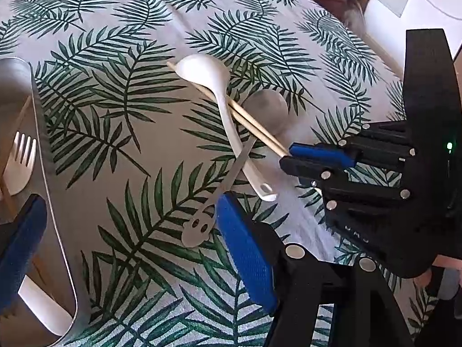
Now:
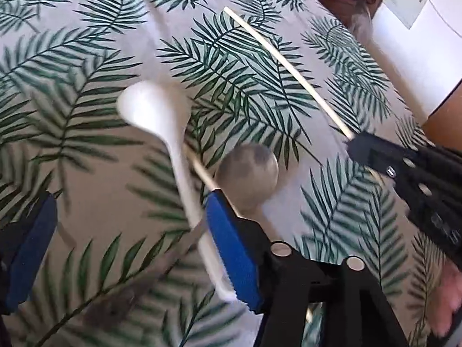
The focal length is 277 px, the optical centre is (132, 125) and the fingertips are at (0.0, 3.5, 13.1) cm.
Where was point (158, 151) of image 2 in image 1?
[200, 105]
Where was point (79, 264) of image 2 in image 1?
[154, 188]
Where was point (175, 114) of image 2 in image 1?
[221, 74]
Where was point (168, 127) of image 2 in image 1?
[216, 82]
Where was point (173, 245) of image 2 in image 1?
[224, 167]
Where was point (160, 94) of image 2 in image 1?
[207, 60]
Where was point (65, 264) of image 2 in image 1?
[143, 189]
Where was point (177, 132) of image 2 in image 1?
[222, 86]
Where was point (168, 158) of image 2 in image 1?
[211, 108]
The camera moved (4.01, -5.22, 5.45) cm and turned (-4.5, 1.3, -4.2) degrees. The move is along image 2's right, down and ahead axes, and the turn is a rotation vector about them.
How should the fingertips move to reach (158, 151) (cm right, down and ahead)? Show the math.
Match in image 1: (200, 105)
Lens distortion: small
Without the rotation = (200, 105) rotated by (4.5, -1.3, 4.2) degrees = (196, 88)
Parallax in y = 88 - 151 = -63 px
Pixels from centre = 88 - 125 = -37 px
Depth = (focal length * move down - pixels from centre * move ahead) / parallax = (277 * (-5.22) - (-37) * 5.45) / (-63) = (-1445.94 - (-201.65)) / (-63) = -1244.29 / (-63) = 19.8 cm
Right of the camera = (x - centre x) * depth / focal length = (158 - 132) * 19.8 / 277 = 1.9 cm
Down from the camera = (y - centre y) * depth / focal length = (151 - 125) * 19.8 / 277 = 1.9 cm
From the fingertips = (right, down, depth) - fingertips = (1.9, 1.9, 19.8) - (0.0, 3.5, 13.1) = (1.9, -1.6, 6.7) cm
Is that point where the fingertips would close? no
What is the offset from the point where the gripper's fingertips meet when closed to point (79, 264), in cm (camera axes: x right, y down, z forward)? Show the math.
Match in image 1: (154, 188)
Lens distortion: too large to triangulate
Depth: about 14.8 cm
Right of the camera: about -3.2 cm
Down from the camera: about 8.3 cm
From the fingertips = (right, down, depth) - fingertips = (-3.2, 8.3, 14.8) - (0.0, 3.5, 13.1) = (-3.2, 4.8, 1.7) cm
Is that point where the fingertips would close? no
